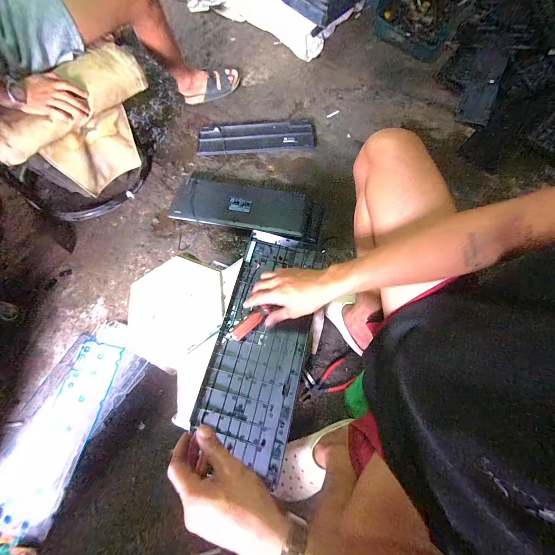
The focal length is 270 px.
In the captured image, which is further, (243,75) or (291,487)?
(243,75)

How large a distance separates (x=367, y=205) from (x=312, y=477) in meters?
0.586

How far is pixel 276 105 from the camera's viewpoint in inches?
42.53

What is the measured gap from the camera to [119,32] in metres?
0.743

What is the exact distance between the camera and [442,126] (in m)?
1.040

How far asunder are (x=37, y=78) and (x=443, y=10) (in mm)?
1478

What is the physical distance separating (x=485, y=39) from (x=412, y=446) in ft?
5.562

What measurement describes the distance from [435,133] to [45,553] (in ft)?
5.474

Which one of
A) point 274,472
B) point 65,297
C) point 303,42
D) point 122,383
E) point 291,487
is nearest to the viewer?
point 274,472

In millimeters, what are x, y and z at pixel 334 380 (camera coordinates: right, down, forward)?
(153, 274, 719)

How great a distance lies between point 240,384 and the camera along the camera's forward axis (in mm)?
491

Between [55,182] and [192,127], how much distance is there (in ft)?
1.738

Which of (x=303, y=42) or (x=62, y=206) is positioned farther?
(x=303, y=42)

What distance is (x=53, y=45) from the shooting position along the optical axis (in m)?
0.639

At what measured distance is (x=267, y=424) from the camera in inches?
18.30

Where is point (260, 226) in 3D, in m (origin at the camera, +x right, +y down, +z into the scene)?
(-0.053, -0.159, 0.847)

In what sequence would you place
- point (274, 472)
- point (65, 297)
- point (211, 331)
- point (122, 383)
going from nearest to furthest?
point (274, 472) < point (211, 331) < point (122, 383) < point (65, 297)

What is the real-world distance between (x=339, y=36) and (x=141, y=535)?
1759mm

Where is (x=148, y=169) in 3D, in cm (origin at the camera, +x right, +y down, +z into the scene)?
(-47.1, -39.3, 98.6)

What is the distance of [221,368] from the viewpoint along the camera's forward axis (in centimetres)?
49.8

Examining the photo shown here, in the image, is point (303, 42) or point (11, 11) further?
point (303, 42)

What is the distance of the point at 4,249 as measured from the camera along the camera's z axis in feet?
2.641

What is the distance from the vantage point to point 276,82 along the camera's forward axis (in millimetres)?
1147
